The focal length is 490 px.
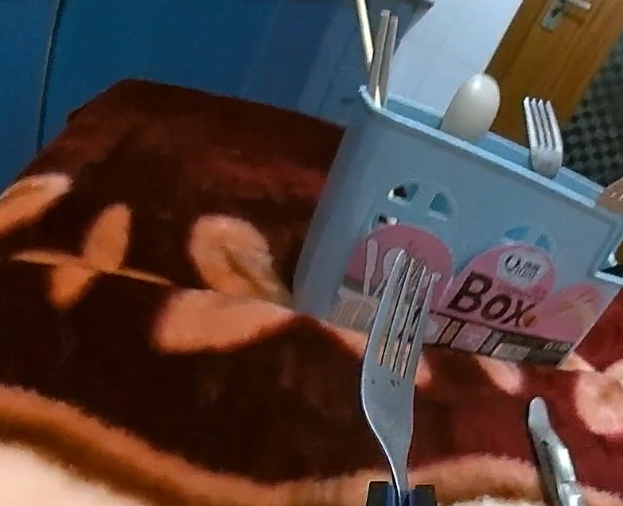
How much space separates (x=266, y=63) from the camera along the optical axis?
3.243 feet

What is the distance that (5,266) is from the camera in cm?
21.4

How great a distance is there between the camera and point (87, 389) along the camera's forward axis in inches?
6.89

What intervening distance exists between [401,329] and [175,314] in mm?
117

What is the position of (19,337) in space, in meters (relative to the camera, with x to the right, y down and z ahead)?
(-0.128, 0.028, 0.185)

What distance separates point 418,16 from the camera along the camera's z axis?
146.0 centimetres

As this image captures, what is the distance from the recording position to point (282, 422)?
18.8 cm

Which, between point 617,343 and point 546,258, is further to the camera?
point 617,343

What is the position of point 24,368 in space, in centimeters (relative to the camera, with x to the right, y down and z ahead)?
(-11.9, 3.8, 17.3)

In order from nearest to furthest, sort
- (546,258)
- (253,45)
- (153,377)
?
1. (153,377)
2. (546,258)
3. (253,45)

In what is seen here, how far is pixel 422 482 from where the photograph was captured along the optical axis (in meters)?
0.180

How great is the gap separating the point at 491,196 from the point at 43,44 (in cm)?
57.8

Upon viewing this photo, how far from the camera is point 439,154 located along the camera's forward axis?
0.688ft

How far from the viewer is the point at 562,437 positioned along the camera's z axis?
22.4 cm

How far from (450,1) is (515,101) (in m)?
0.393

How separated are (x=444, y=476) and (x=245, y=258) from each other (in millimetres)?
168

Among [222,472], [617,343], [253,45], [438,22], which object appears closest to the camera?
[222,472]

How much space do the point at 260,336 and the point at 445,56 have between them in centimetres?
149.6

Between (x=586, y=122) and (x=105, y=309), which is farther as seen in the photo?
(x=586, y=122)

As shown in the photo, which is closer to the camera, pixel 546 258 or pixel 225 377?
pixel 225 377

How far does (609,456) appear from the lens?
0.220 meters

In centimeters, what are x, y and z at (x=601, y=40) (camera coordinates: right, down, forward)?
(81.0, -70.2, 120.6)

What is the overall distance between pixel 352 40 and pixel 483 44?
0.456 m
